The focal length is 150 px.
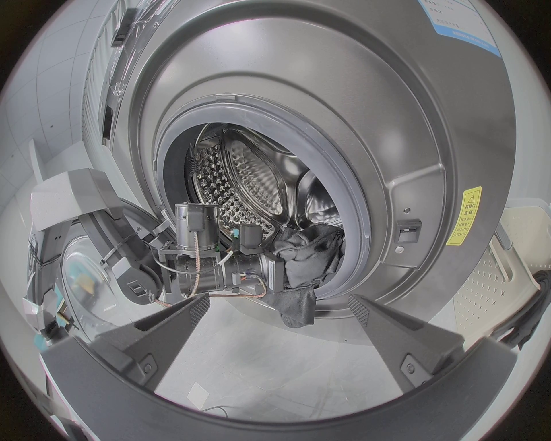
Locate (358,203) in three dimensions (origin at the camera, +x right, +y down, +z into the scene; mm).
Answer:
(62, -12, 103)

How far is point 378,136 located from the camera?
0.239 feet

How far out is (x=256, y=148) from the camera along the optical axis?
417mm

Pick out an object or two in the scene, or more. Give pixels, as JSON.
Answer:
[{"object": "small white square scrap", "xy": [199, 396]}]

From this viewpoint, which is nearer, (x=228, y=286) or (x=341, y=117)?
(x=341, y=117)

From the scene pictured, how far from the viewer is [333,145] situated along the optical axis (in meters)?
0.089

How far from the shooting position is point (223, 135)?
17.00 inches

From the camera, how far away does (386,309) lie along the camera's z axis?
60 millimetres

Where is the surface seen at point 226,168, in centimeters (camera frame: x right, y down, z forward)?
(-16.7, -17.6, 48.1)

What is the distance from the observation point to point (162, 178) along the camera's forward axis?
0.610ft

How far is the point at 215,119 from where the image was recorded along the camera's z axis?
10.4 cm

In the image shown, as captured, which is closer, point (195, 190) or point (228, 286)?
point (228, 286)

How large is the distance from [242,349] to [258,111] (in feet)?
2.241

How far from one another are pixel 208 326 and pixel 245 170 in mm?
708

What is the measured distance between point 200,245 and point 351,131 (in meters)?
0.180

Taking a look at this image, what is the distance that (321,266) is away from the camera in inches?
7.60

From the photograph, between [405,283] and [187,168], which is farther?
[187,168]

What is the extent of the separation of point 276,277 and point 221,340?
57.2cm
